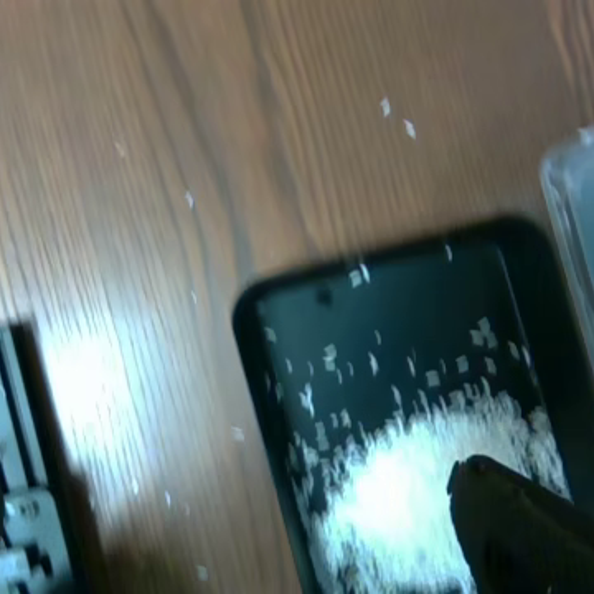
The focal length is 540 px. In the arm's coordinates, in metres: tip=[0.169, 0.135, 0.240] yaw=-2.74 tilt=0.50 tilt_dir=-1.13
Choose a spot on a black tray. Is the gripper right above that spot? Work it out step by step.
Black tray: at (461, 278)
Spot straight below the gripper: (229, 367)
Error right in the picture ≈ 0.145 m
Error up in the picture ≈ 0.058 m
Picture right, in the arm's axes = (cos(yaw), sin(yaw)) = (cos(-2.74), sin(-2.74)) = (-0.920, -0.391)
Picture up, in the arm's axes = (-sin(yaw), cos(yaw)) = (0.391, -0.920)
Move = error right × picture right + error up × picture up = 0.145 × (-0.920, -0.391) + 0.058 × (0.391, -0.920) = (-0.111, -0.110) m
Target = tip + move = (0.169, 0.135) + (-0.111, -0.110) = (0.058, 0.025) m
Distance to move = √((-0.111)² + (-0.110)²) = 0.156 m
Lined up (within 0.02 m)? 0.156 ≥ 0.02, so no
